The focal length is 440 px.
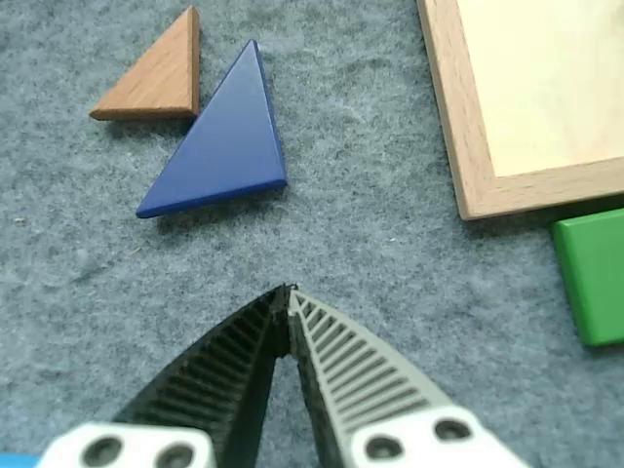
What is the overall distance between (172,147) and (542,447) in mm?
144

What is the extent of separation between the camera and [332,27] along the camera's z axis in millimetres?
143

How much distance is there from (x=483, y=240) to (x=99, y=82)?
0.443 ft

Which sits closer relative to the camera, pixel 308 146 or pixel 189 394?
pixel 189 394

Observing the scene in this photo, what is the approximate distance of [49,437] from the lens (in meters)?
0.14

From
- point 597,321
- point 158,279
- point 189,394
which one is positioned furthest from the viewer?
point 158,279

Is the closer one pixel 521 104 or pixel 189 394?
pixel 189 394

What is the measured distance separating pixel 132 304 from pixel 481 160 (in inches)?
4.58

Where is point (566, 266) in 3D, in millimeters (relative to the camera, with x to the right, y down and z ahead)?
(71, 9, 124)

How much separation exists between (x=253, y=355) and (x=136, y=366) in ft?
0.20

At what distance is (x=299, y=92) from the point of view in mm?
142

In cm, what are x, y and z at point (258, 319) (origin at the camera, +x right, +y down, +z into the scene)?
(-1.4, 2.2, 11.4)

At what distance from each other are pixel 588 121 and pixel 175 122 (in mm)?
126

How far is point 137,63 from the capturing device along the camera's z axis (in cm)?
13.9

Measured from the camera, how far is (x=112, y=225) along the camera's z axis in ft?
0.48

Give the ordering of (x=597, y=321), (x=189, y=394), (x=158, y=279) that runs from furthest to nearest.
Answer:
(x=158, y=279) → (x=597, y=321) → (x=189, y=394)

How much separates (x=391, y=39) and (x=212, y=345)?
107 mm

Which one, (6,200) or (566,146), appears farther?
(6,200)

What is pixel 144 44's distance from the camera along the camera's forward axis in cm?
14.9

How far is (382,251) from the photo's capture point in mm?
135

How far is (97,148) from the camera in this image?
0.15 metres

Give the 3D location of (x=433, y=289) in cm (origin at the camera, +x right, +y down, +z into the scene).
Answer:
(3.6, 1.6, 13.3)

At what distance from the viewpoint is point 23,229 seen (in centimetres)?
14.9
